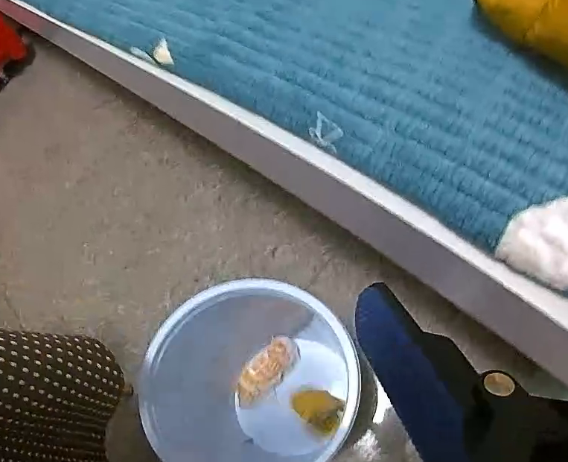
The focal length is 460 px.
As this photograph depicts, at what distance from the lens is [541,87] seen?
315 mm

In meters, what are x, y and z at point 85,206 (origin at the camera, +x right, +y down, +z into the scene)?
(-0.446, -0.049, 0.969)

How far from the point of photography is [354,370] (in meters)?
0.451

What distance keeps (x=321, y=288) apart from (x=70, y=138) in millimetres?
752

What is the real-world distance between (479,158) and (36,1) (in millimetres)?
754

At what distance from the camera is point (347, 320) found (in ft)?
2.434

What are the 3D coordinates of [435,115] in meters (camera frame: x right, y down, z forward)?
(0.122, -0.084, 0.338)

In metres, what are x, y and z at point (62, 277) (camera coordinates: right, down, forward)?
(-0.472, 0.112, 0.911)

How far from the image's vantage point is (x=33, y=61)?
1.259 m

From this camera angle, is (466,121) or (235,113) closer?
(466,121)

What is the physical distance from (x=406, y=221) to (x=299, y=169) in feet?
0.414

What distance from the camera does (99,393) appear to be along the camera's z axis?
0.400 m

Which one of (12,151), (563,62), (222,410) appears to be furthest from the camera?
(12,151)

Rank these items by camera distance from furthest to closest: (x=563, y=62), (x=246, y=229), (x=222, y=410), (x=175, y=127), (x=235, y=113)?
(x=175, y=127), (x=246, y=229), (x=222, y=410), (x=235, y=113), (x=563, y=62)

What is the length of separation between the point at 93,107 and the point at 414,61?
96.0cm

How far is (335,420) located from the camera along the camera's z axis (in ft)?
2.091

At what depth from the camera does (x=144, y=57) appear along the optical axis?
49.1 cm

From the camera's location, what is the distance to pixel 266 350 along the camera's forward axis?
0.688m

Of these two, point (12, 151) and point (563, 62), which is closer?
point (563, 62)

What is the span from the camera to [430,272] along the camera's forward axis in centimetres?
41.2

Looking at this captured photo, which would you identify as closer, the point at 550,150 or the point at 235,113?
the point at 550,150

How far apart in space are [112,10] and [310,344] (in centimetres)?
55.8

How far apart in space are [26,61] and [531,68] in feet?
4.920
